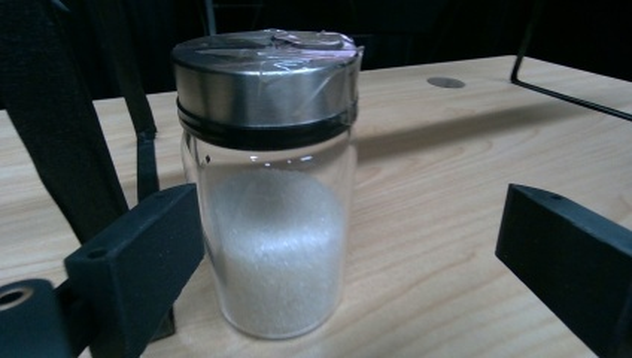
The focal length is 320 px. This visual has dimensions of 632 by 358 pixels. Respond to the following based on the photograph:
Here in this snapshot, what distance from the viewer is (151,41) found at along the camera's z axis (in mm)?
1610

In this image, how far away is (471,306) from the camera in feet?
0.566

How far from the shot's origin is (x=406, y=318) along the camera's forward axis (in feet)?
0.543

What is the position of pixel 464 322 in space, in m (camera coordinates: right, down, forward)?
(0.076, 0.073, 0.164)

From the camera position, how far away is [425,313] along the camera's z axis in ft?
0.551

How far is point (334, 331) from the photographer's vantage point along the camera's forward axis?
0.159m

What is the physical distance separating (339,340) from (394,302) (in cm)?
3.8

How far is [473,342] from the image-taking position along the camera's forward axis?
15.6 centimetres

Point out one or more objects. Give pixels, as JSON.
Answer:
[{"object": "salt shaker", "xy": [269, 187]}]

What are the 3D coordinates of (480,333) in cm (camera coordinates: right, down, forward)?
(8.2, 7.7, 16.0)

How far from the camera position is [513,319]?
0.166m

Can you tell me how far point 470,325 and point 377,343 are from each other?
0.162 feet

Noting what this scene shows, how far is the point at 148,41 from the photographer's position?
5.262ft
